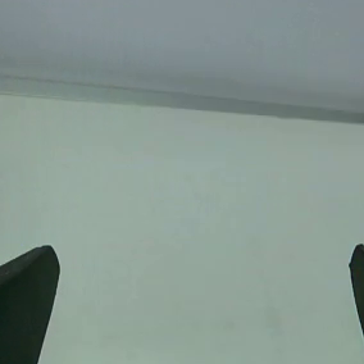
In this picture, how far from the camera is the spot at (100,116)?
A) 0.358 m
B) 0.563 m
B
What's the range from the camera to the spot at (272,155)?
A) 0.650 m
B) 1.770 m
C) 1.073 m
A
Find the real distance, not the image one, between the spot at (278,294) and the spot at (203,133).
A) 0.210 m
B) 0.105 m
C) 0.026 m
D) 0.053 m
A
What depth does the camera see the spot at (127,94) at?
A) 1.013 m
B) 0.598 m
B
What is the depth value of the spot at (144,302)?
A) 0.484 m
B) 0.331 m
A
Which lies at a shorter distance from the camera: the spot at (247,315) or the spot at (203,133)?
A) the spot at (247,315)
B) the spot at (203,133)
A
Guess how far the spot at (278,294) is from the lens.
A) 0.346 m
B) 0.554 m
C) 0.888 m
B
